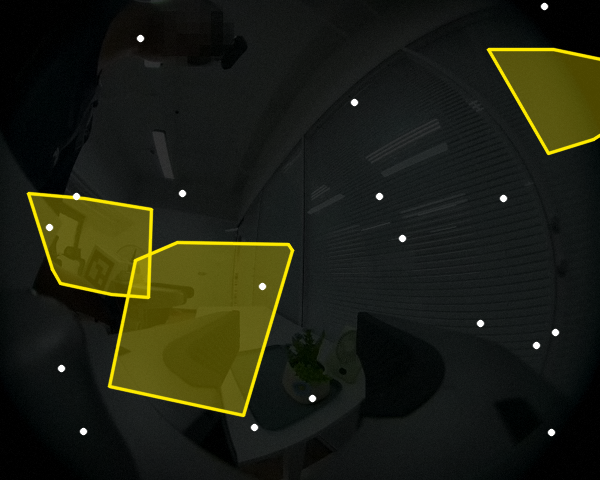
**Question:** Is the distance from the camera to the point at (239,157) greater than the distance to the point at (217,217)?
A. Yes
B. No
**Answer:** B

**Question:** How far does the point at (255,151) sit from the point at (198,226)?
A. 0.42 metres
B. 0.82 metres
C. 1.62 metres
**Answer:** C

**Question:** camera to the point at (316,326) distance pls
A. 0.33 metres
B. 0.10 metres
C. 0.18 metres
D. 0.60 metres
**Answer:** D

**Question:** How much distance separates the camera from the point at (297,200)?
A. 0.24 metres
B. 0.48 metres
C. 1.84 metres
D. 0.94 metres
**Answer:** D

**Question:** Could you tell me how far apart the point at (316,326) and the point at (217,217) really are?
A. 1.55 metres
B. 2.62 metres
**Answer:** B

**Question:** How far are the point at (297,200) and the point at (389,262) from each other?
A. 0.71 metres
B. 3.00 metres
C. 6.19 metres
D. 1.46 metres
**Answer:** A

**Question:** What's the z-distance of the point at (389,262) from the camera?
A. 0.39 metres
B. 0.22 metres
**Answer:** A

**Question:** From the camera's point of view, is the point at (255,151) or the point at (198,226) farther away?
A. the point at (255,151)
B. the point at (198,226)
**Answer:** B

